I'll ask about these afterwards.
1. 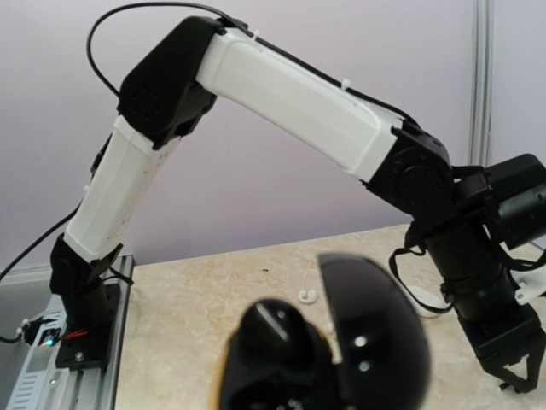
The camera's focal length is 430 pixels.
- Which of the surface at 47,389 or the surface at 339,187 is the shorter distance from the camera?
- Looks like the surface at 47,389.
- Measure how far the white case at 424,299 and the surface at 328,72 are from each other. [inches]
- About 17.0 inches.
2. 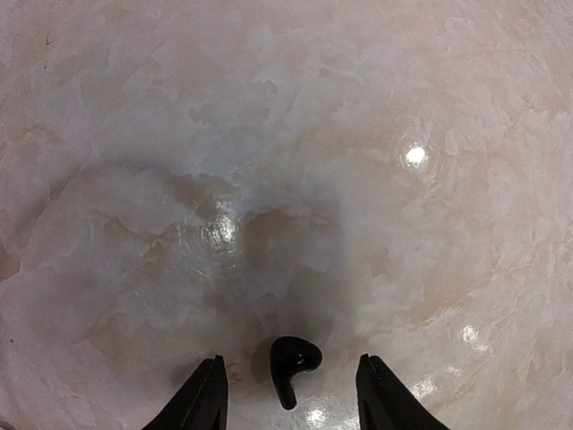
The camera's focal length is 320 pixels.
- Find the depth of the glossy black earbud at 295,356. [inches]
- Approximately 4.0 inches.
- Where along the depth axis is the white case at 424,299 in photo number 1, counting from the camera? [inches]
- 23.6 inches, roughly.
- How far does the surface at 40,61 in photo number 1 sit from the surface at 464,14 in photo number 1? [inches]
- Best guess: 31.5 inches.
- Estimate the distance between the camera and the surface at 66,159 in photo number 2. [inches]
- About 4.3 inches.
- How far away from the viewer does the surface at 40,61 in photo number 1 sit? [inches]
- The depth is 25.8 inches.
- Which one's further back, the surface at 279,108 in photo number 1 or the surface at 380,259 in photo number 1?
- Probably the surface at 380,259 in photo number 1.
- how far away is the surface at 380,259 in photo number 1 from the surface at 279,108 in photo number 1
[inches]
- I get 17.3 inches.
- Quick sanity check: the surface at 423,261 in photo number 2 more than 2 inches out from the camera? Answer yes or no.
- yes
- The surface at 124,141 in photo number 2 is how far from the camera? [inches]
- Roughly 4.4 inches.
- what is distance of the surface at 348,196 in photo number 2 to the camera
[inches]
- The surface at 348,196 in photo number 2 sits about 4.7 inches away.
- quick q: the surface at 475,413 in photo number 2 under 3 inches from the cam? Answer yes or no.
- no
